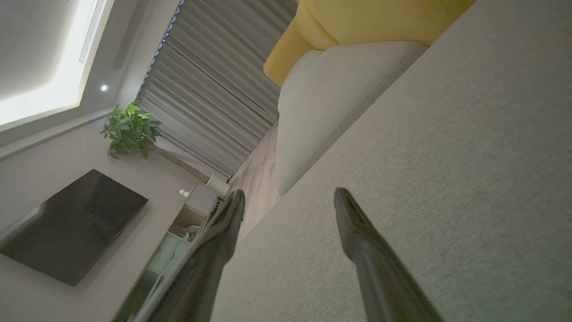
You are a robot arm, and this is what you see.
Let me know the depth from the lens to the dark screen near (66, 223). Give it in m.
2.02 m
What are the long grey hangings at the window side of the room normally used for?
Curtains are normally used to block light and give privacy.
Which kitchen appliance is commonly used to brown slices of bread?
A toaster
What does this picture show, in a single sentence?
A tilted view of a living room shows a grey and yellow sofa in front of two dark gripper fingers, with a wall-mounted screen, a leafy plant and grey curtains beyond.
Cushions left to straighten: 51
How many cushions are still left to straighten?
There are 51 cushions left to straighten.
